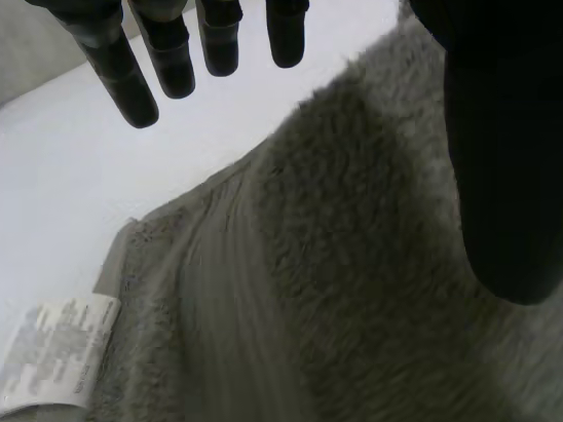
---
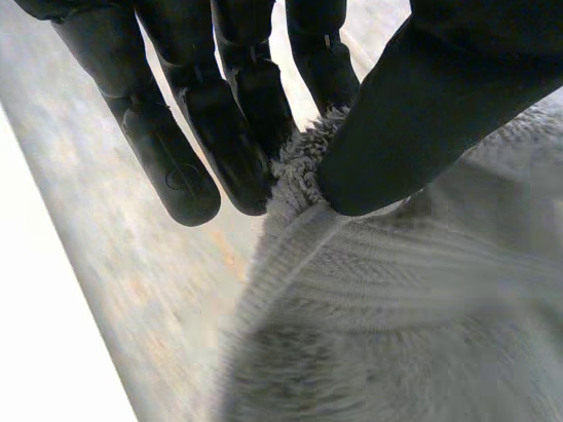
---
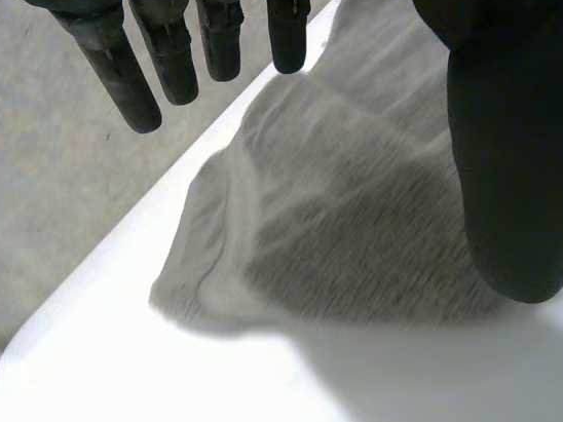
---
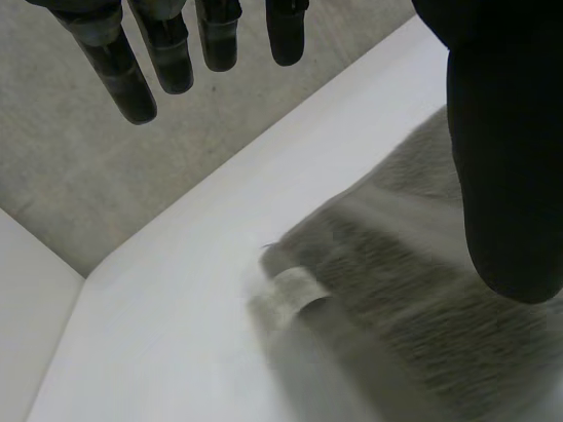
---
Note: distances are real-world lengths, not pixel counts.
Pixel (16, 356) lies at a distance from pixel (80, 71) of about 38.5 centimeters.
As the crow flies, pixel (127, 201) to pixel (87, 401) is 37.6 centimeters.
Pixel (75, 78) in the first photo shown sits 61.7 centimeters from the camera.
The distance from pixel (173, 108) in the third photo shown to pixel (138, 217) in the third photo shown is 18.8 centimeters.
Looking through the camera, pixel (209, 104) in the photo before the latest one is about 67.9 centimeters away.
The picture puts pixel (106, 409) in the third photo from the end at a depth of 55.0 centimeters.
